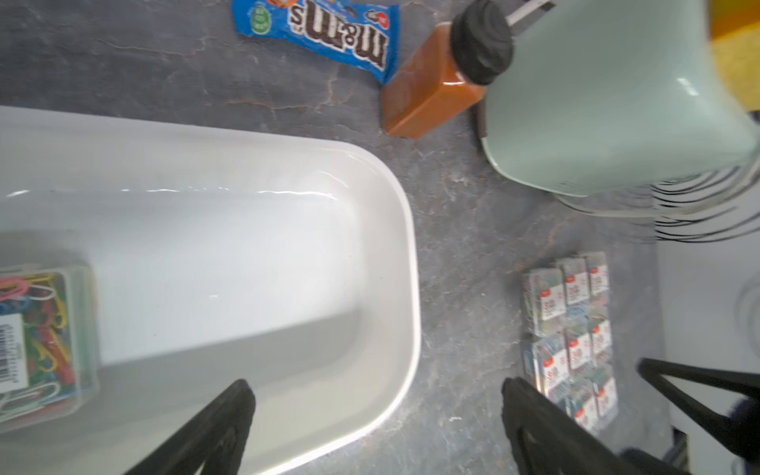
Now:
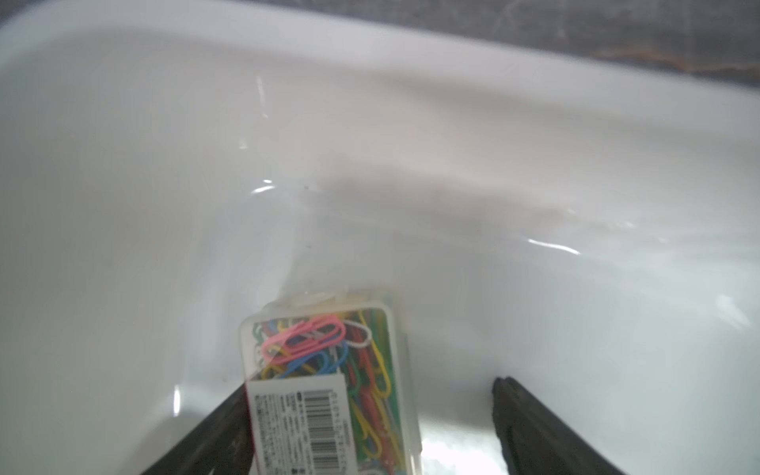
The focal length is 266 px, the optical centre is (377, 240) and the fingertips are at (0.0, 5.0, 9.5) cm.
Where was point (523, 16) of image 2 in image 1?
[180, 82]
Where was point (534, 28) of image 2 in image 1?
[188, 89]
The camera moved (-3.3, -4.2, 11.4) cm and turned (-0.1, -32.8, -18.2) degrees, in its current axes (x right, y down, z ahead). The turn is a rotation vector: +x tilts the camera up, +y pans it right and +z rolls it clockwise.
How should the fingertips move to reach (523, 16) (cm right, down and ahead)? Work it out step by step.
Match in image 1: (180, 82)
Lens distortion: small
Without the rotation = (180, 82) rotated by (0.1, 32.8, 18.2) degrees = (404, 83)
Disparity in x = 404 - 523 = -119 px
Pixels from centre = 404 - 377 = 27 px
Depth = (focal length * move right - pixels from centre * move ahead) / disparity = (266 * (-3.3) - 27 * 11.4) / (-119) = (-877.8 - 307.8) / (-119) = -1185.6 / (-119) = 10.0 cm
Right of the camera ~ 5.5 cm
Down from the camera ~ -7.9 cm
From the fingertips = (right, down, depth) - fingertips = (5.5, -7.9, 10.0) - (0.0, 5.0, 9.5) = (5.5, -12.9, 0.5) cm
Between the fingers? no
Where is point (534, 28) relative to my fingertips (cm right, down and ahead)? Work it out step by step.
Match in image 1: (188, 89)
Lens distortion: small
Without the rotation = (188, 89) rotated by (0.1, 32.8, 18.2) degrees = (408, 89)
Disparity in x = 408 - 534 = -126 px
Pixels from centre = 408 - 377 = 31 px
Depth = (focal length * move right - pixels from centre * move ahead) / disparity = (266 * (-3.3) - 31 * 11.4) / (-126) = (-877.8 - 353.4) / (-126) = -1231.2 / (-126) = 9.8 cm
Right of the camera ~ 5.8 cm
Down from the camera ~ -7.3 cm
From the fingertips = (right, down, depth) - fingertips = (5.8, -7.3, 9.8) - (0.0, 5.0, 9.5) = (5.8, -12.3, 0.3) cm
Between the fingers? no
